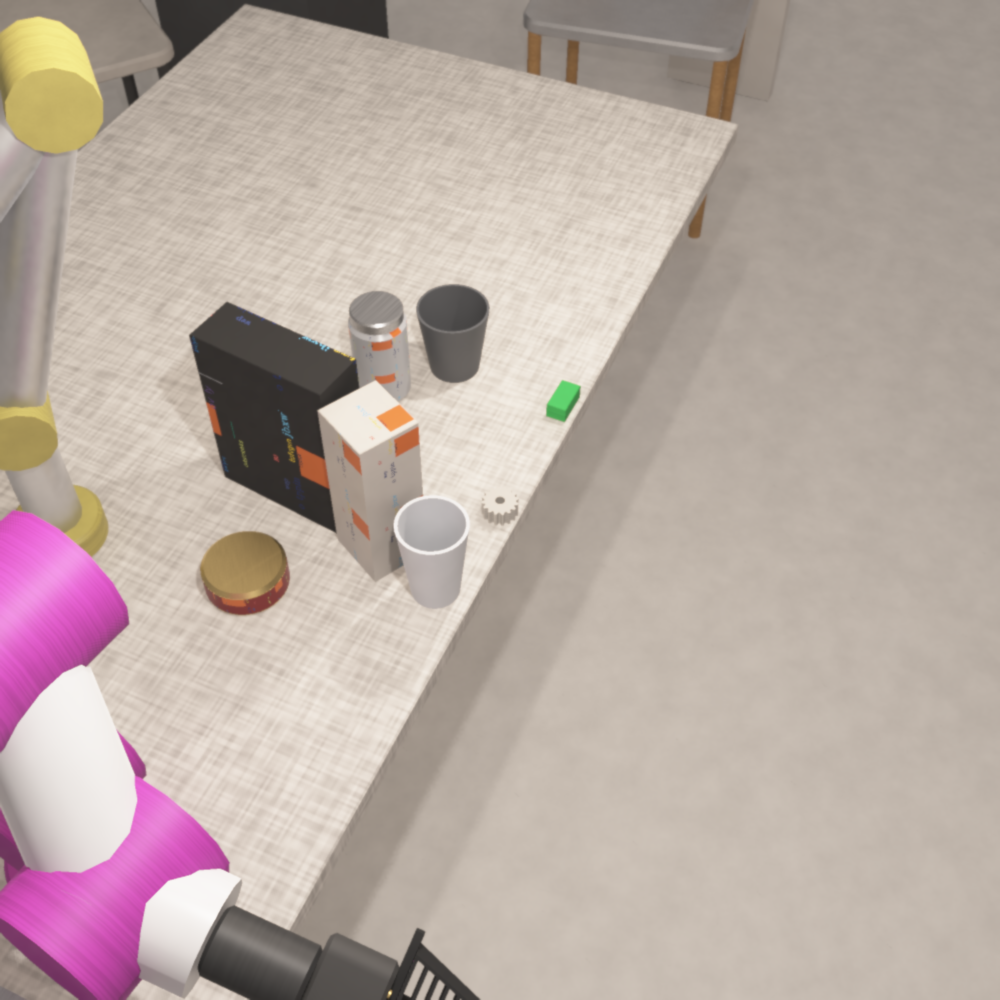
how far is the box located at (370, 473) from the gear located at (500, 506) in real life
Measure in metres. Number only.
0.20
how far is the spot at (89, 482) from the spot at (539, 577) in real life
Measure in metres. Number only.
0.99
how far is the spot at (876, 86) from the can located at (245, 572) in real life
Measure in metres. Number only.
2.55
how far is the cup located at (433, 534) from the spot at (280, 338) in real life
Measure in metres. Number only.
0.24
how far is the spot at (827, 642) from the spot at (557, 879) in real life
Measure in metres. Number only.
0.62
